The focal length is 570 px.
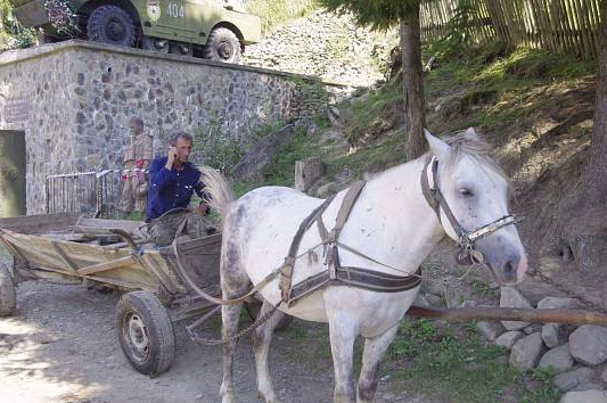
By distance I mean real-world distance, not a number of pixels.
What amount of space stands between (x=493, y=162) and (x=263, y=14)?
928 inches

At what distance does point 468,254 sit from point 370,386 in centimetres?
126

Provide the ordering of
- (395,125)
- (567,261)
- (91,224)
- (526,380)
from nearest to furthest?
(526,380)
(567,261)
(91,224)
(395,125)

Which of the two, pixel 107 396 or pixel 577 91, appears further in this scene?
pixel 577 91

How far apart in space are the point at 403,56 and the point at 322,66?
12.1 meters

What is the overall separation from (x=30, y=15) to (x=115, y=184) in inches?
171

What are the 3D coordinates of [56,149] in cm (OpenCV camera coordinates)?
(-519, -109, 1259)

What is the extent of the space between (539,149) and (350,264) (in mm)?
4462

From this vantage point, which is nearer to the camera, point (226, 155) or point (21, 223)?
point (21, 223)

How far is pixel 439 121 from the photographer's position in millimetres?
9138

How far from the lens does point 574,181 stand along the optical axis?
234 inches

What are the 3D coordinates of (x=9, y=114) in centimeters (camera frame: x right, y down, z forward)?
(-683, -203, 1403)

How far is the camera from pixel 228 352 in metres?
4.51

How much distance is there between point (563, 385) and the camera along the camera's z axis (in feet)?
13.1

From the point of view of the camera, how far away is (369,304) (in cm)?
322

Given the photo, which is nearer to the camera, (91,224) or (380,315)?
(380,315)

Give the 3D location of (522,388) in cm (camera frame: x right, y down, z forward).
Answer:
(164, 141, 416)

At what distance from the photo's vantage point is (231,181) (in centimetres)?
1216

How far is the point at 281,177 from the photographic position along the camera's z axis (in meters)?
11.6

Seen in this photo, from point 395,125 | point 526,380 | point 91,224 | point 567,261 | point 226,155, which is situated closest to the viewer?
point 526,380

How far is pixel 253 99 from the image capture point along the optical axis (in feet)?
49.6

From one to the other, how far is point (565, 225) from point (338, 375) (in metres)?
3.21

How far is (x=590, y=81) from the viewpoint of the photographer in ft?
25.7
